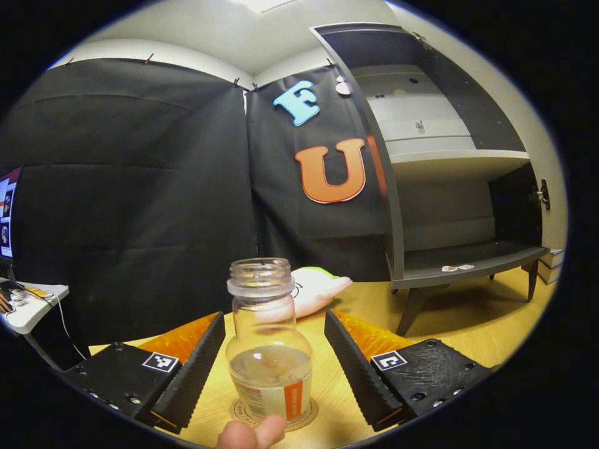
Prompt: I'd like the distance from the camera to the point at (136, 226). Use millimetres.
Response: 546 millimeters.

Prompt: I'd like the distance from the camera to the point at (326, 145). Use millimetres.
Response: 791 millimeters.

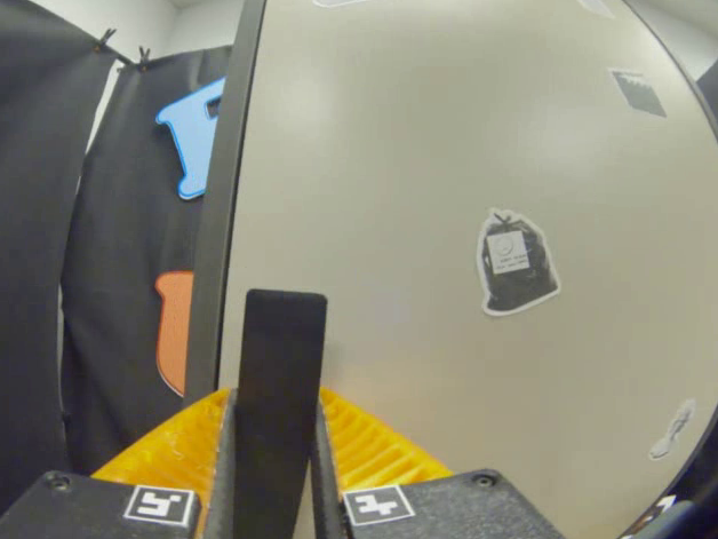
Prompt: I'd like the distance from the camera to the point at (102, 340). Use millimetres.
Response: 549 millimeters.

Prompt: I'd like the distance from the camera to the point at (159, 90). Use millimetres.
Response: 681 millimeters.

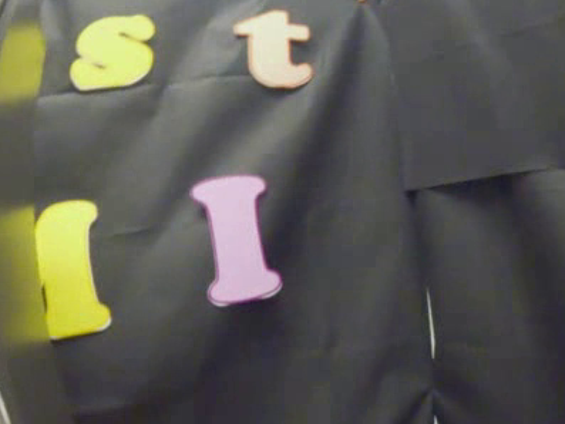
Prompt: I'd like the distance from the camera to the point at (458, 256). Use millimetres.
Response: 1005 millimeters.

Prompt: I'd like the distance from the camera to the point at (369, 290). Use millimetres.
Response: 1060 millimeters.

